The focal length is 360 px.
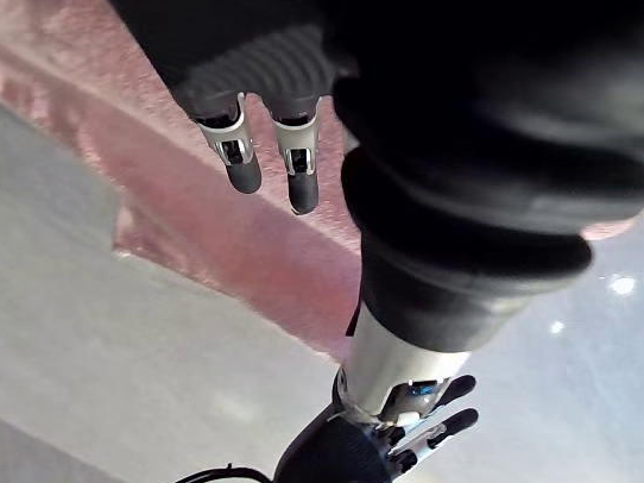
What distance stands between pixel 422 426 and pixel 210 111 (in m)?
0.358

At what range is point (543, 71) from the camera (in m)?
0.037

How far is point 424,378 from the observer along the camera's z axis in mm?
119

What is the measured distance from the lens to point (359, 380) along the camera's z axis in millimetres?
144

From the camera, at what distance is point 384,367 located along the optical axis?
0.390 feet

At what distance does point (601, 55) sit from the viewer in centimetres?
3.5

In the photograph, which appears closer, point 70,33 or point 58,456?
point 70,33

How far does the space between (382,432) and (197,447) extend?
485mm

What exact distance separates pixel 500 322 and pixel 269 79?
2.97 inches

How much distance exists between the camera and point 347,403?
0.596 feet

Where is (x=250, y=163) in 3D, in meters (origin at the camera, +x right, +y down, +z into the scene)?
(-0.036, -0.039, 0.187)

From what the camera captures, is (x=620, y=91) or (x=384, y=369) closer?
(x=620, y=91)

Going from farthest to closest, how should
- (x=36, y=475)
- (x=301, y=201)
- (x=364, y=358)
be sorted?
(x=36, y=475), (x=301, y=201), (x=364, y=358)

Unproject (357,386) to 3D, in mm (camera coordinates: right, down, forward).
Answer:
(15, 61, 149)

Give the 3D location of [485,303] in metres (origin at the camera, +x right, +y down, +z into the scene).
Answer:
(0.033, 0.013, 0.070)

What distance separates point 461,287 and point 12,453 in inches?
36.77

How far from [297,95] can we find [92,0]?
187 millimetres

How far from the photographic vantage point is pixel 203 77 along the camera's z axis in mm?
84

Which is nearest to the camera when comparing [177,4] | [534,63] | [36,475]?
[534,63]

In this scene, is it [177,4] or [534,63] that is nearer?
[534,63]

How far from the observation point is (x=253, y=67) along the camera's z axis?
74 mm

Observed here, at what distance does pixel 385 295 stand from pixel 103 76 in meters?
0.236

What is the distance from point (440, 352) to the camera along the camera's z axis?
97mm
